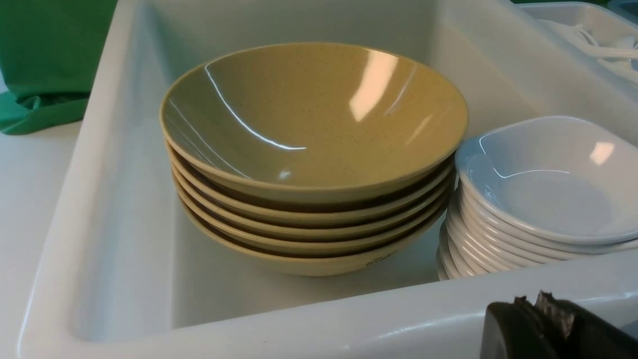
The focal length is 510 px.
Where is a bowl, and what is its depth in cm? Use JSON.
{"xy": [314, 123], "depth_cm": 47.6}
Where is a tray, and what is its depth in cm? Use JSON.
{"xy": [120, 319], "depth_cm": 28.9}
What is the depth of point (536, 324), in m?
0.103
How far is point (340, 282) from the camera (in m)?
0.437
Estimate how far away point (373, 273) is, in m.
0.445
